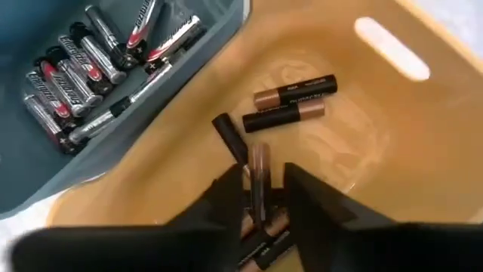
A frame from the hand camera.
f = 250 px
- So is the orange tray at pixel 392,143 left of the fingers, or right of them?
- Right
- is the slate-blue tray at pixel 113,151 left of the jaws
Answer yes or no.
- Yes
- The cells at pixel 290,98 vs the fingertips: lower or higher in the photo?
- Higher
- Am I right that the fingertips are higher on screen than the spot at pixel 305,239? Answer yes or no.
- Yes
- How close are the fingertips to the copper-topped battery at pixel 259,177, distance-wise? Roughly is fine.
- 2cm
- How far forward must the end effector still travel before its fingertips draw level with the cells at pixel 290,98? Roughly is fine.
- 3cm
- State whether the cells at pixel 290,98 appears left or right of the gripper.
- Right
